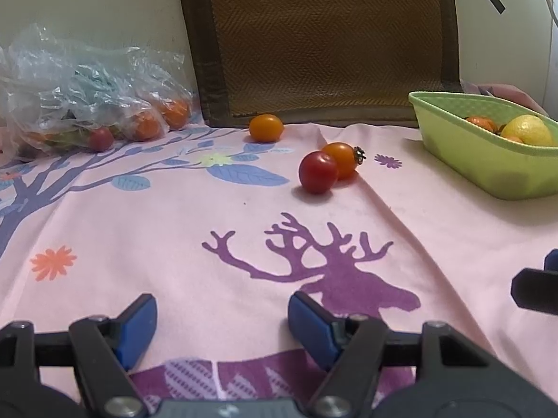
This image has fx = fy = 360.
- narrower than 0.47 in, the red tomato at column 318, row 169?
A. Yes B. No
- B. No
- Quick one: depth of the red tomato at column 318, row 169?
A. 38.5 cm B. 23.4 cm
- B. 23.4 cm
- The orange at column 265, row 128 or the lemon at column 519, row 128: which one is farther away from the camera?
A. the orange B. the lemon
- A. the orange
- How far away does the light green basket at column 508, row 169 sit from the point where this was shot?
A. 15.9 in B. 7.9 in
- B. 7.9 in
